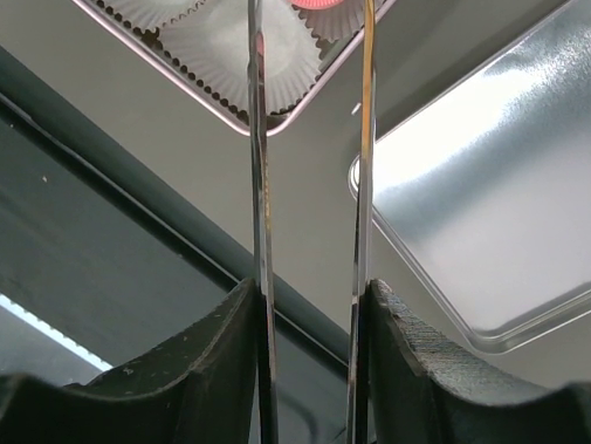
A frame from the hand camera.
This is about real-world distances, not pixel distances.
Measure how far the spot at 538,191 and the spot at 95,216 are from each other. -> 28.8 cm
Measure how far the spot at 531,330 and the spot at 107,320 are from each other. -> 31.3 cm
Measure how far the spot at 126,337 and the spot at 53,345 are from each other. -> 5.9 cm
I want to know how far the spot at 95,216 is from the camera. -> 31.2 cm
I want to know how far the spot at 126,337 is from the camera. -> 35.3 cm
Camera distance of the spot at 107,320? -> 34.6 cm
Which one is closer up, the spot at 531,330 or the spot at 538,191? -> The spot at 538,191
